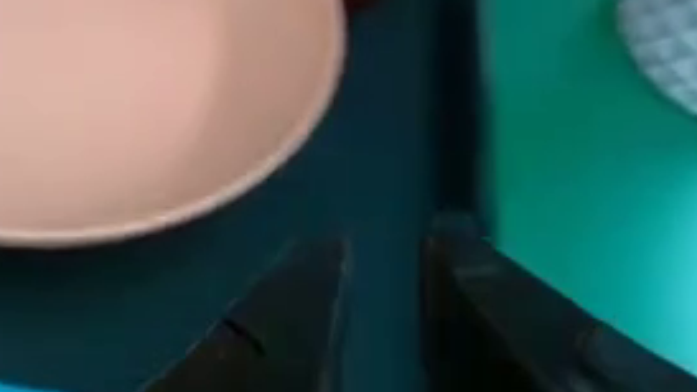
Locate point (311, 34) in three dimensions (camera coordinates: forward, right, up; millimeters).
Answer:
(364, -17, 72)

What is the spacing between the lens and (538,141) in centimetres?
44.2

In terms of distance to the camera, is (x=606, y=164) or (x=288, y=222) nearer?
(x=288, y=222)

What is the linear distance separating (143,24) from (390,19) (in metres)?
0.136

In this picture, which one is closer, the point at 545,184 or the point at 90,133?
the point at 90,133

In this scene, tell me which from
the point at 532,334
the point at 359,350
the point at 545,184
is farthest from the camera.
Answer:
the point at 545,184

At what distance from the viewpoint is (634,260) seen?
42.2 centimetres

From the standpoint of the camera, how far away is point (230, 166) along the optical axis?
322 mm

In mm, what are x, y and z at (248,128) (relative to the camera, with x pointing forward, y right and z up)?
(343, -42, 28)

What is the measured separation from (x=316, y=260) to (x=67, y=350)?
0.701ft

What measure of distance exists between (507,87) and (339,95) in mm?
113

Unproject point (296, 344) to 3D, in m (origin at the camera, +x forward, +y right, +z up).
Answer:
(0.072, -0.005, -0.013)

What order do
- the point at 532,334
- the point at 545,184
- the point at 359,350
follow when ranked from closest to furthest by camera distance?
the point at 532,334 < the point at 359,350 < the point at 545,184

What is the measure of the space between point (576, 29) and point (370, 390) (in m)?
0.296

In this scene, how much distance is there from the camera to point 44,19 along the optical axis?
0.346 meters

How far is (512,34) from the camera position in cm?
48.7

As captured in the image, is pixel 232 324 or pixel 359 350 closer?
pixel 232 324

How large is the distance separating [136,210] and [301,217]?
0.230ft

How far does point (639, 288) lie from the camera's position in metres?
0.412

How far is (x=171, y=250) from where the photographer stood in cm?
31.5

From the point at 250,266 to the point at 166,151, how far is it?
59 millimetres

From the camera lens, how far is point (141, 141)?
0.333 meters

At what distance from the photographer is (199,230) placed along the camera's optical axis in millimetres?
324
